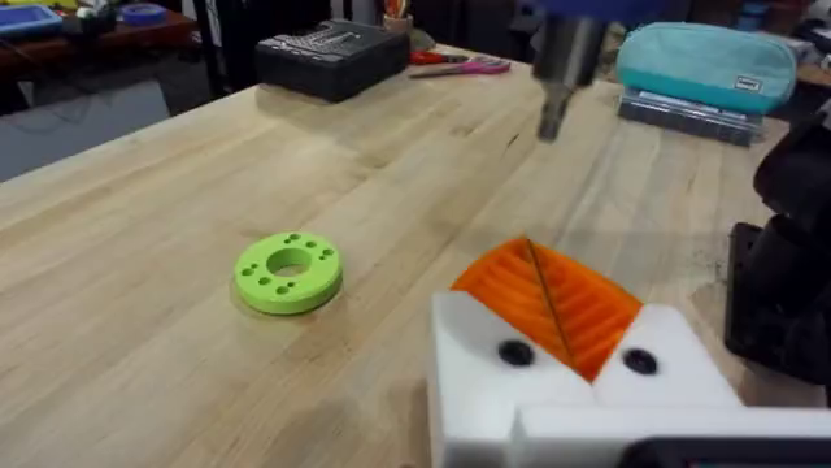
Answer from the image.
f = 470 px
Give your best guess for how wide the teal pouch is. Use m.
0.110 m
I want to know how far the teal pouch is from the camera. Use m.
0.688 m
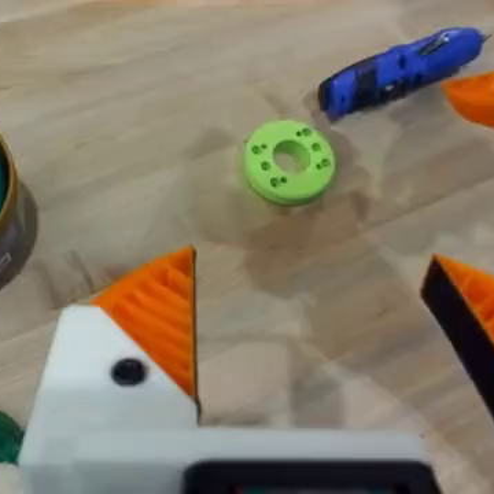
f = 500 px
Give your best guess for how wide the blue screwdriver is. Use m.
0.049 m
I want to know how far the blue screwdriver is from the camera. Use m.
0.520 m
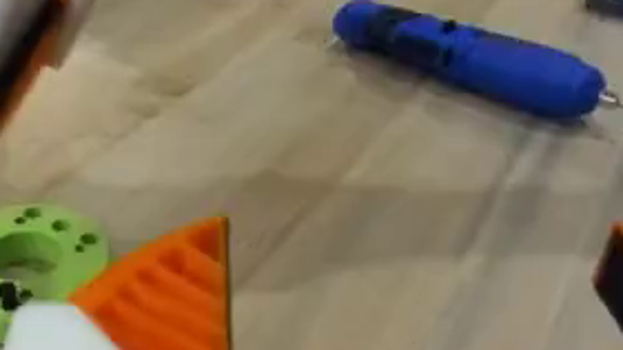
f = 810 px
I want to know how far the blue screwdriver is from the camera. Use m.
0.571 m
